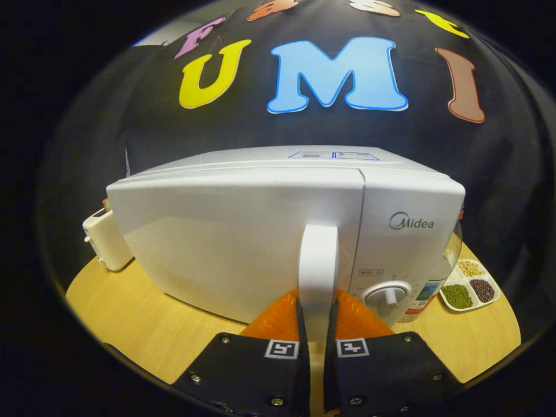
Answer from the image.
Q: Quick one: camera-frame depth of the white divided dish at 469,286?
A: 17.5 cm.
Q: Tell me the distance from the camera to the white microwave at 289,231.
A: 11.8 cm.
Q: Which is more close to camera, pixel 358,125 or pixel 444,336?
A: Pixel 444,336.
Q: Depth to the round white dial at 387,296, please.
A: 11.1 cm.
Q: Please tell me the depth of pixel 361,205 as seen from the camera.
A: 9.7 cm.
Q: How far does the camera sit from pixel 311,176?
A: 10.2 cm.
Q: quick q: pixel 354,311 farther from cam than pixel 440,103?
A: No.
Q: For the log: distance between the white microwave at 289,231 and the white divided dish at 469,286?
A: 36.3 cm.
